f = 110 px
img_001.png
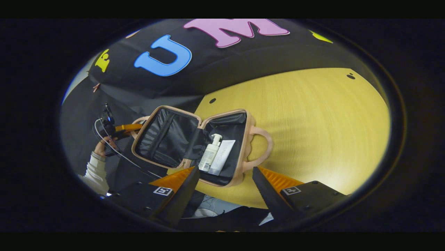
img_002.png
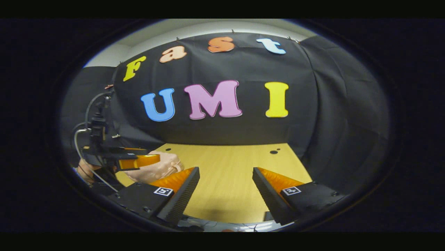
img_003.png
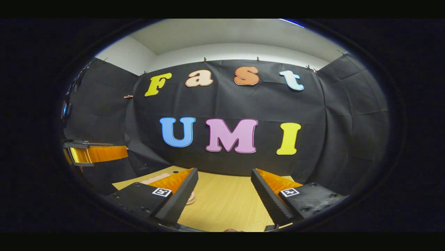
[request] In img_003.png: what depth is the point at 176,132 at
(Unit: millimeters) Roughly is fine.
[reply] 781 millimetres
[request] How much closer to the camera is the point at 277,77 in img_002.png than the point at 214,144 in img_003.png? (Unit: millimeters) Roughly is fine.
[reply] 290 millimetres
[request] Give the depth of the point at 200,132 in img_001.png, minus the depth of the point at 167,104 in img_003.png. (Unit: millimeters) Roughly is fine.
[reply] -332 millimetres
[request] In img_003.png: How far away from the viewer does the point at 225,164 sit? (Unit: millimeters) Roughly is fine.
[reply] 781 millimetres
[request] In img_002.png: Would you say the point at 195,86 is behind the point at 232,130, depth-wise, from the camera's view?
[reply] no
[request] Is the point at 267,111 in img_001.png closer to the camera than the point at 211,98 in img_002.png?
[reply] yes
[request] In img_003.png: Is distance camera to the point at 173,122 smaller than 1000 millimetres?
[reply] yes
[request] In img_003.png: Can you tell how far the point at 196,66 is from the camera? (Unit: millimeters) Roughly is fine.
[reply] 694 millimetres
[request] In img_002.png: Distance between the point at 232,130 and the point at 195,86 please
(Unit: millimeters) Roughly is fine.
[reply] 396 millimetres
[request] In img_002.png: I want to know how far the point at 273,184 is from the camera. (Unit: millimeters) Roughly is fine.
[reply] 92 millimetres
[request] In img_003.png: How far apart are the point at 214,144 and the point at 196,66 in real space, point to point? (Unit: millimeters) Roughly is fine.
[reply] 762 millimetres
